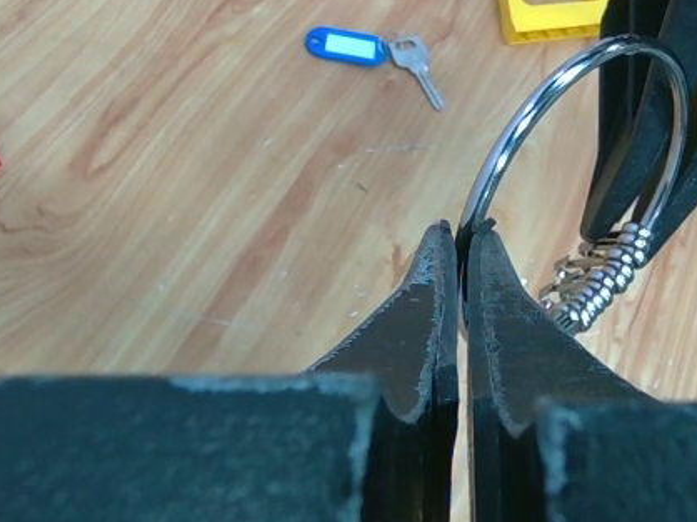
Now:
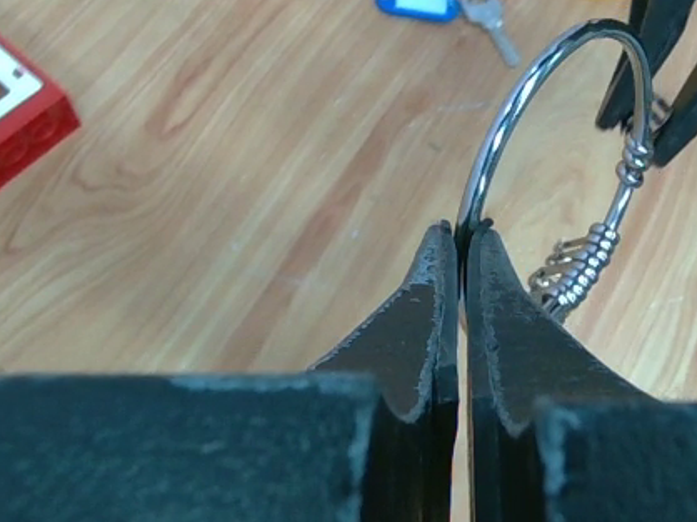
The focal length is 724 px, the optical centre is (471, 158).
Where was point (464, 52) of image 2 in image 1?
[391, 95]
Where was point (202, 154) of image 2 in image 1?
[128, 195]
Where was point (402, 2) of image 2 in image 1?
[331, 46]
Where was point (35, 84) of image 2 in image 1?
out of view
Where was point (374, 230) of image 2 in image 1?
[302, 271]
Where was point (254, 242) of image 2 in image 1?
[181, 284]
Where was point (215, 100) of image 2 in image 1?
[143, 141]
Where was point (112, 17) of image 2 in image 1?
[35, 55]
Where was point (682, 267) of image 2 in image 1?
hidden
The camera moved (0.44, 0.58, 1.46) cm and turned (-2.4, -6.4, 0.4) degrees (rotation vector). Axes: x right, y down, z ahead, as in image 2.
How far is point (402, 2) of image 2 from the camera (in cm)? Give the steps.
Match in image 1: (331, 46)
Lens distortion: small
Without the rotation = (331, 46) rotated by (2.4, 6.4, -0.4) degrees = (412, 17)
Disparity in y = 17 − 2 = 15 px
Pixels from centre = 17 − 158 = -141 px
Depth = (focal length × move down − pixels from centre × move ahead) ÷ disparity = (724 × 0.58 − (-141) × 1.46) ÷ 15 = (419.92 − (-205.86)) ÷ 15 = 625.78 ÷ 15 = 41.7 cm
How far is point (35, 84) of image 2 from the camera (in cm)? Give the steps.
Match in image 1: out of view, so can't triangulate
Depth ≈ 31.3 cm
